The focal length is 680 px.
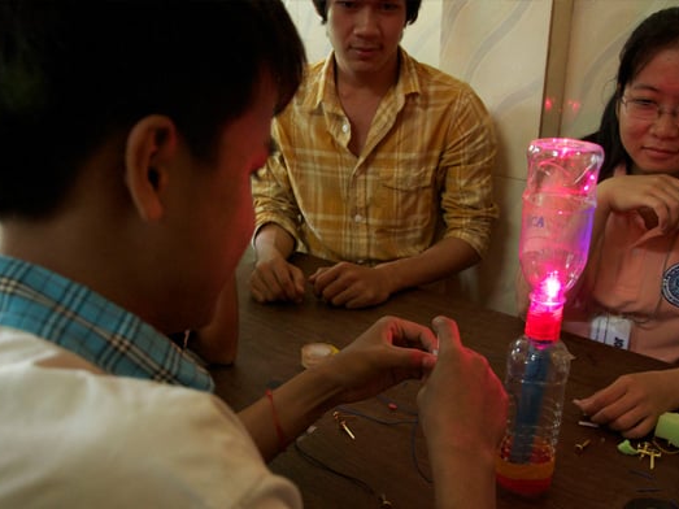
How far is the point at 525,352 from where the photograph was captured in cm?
106

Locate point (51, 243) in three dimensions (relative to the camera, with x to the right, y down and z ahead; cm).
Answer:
(-26, -1, 60)

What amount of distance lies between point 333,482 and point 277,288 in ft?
1.94

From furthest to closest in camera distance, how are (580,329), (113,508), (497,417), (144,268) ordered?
(580,329) → (497,417) → (144,268) → (113,508)

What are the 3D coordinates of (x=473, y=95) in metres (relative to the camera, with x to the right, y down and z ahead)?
(0.38, -0.46, 1.94)

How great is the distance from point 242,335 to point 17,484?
847mm

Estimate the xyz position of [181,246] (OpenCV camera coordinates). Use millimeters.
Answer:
(-151, -8, 646)

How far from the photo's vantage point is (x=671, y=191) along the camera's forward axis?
1.35 m

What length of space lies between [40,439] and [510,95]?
182 cm

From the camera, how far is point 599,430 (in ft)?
3.30

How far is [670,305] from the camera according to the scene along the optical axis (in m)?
1.45

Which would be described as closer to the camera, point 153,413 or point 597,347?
point 153,413

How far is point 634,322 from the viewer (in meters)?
1.48

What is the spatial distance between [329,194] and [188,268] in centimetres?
134

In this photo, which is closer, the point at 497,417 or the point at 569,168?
the point at 497,417

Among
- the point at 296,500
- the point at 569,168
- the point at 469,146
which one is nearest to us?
the point at 296,500

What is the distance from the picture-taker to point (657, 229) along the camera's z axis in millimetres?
1430

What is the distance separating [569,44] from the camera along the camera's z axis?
192 cm

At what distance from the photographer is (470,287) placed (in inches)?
89.4

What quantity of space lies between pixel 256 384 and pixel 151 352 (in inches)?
19.8

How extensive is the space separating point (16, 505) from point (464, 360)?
58cm

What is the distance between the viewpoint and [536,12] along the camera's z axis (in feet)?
6.14

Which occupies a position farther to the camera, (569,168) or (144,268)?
(569,168)
